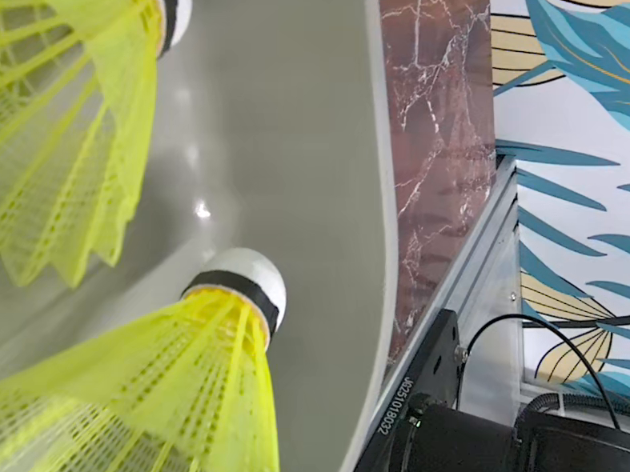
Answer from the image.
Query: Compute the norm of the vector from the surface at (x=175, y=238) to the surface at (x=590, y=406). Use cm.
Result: approximately 62.3 cm
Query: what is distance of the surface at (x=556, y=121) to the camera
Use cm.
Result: approximately 52.4 cm
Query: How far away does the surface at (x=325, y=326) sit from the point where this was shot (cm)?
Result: approximately 16.8 cm
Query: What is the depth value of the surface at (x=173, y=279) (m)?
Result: approximately 0.169 m
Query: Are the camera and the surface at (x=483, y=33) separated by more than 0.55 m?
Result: no
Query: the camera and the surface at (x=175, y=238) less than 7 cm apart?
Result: no
